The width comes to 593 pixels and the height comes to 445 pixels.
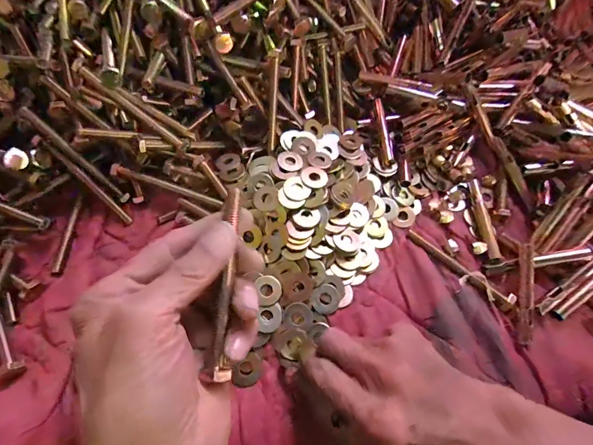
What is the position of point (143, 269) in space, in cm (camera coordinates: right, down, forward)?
(-8.2, 2.5, 18.0)

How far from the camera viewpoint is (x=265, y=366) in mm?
264

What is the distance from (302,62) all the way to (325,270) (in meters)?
0.216

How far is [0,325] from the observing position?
0.868 feet

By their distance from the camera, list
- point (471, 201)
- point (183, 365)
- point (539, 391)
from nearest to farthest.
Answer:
point (183, 365) < point (539, 391) < point (471, 201)

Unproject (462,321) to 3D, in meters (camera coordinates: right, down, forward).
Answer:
(0.144, 0.085, 0.288)

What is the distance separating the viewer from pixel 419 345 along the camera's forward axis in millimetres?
225

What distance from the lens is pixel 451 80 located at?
36.7cm

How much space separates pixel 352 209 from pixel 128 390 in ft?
0.755

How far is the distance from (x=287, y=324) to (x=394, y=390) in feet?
0.338

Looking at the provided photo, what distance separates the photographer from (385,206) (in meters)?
0.330

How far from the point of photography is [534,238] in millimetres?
326

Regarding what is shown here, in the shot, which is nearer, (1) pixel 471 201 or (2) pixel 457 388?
(2) pixel 457 388

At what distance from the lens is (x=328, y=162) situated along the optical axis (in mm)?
327

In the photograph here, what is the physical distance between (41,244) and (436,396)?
338mm

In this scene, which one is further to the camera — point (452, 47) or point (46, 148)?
point (452, 47)

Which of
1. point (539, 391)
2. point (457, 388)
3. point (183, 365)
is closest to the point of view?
point (183, 365)

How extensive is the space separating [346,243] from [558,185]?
226 millimetres

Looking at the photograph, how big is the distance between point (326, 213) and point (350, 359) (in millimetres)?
128

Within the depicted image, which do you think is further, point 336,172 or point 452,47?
point 452,47

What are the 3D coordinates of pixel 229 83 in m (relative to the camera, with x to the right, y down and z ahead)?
(-0.064, -0.133, 0.319)

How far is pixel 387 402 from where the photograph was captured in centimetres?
19.0

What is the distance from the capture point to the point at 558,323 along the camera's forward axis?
0.944 ft
